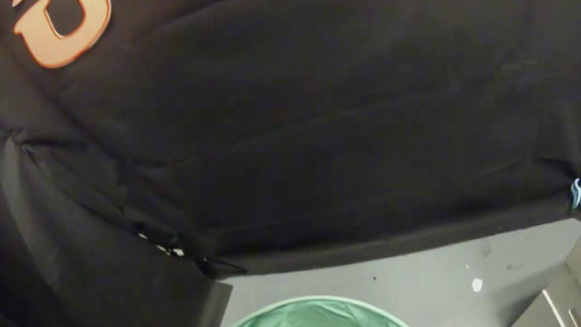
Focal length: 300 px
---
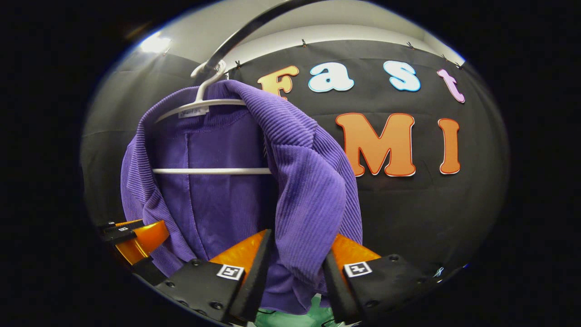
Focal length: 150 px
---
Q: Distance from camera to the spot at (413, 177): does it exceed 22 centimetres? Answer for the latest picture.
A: Yes.
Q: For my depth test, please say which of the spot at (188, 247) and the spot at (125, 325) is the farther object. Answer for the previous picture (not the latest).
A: Comparing how far the spot at (188, 247) and the spot at (125, 325) are from the camera, the farther is the spot at (188, 247).
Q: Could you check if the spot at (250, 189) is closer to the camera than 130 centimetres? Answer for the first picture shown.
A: Yes.
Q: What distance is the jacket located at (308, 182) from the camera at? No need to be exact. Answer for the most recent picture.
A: From where the picture was taken, the jacket located at (308, 182) is about 12 centimetres away.
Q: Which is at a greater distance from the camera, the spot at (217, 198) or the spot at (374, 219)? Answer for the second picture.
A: Of the spot at (217, 198) and the spot at (374, 219), the camera is farther from the spot at (374, 219).
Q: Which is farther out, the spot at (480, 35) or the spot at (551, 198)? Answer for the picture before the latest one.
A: Of the spot at (480, 35) and the spot at (551, 198), the one farther from the camera is the spot at (551, 198).
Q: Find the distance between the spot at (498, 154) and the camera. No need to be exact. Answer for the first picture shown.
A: The spot at (498, 154) is at a depth of 76 centimetres.
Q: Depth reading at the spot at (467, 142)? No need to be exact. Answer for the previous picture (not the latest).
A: The scene depth at the spot at (467, 142) is 74 centimetres.
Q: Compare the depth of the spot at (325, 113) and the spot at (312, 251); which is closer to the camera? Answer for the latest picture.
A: In the comparison between the spot at (325, 113) and the spot at (312, 251), the closer to the camera is the spot at (312, 251).
